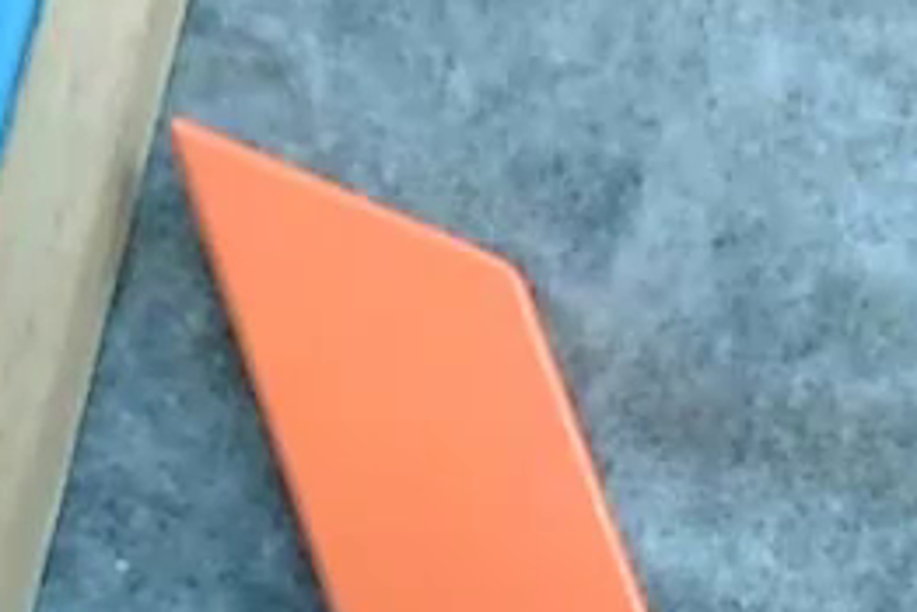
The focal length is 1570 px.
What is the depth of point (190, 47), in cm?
15.1
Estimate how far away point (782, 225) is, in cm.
15.3
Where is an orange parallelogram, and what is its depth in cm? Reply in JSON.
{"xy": [463, 543], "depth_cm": 13.5}
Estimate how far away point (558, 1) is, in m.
0.155
